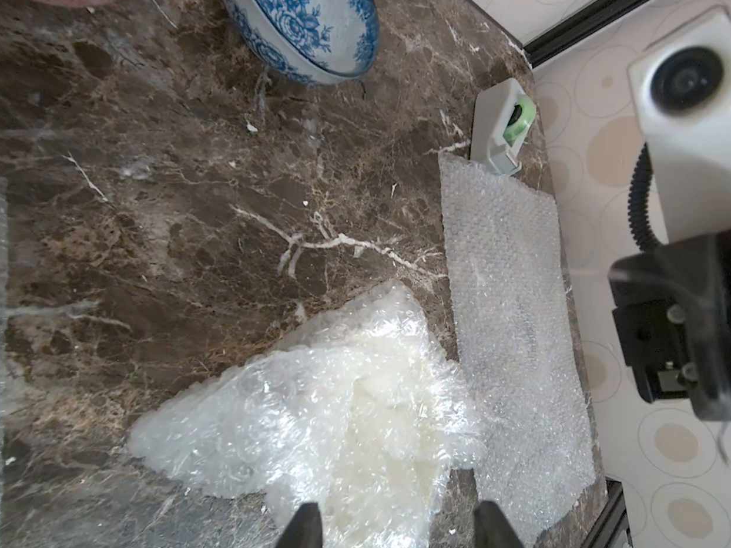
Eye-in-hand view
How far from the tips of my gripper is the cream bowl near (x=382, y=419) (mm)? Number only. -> 135
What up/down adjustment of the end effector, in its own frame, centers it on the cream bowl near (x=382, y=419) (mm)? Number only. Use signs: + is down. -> 73
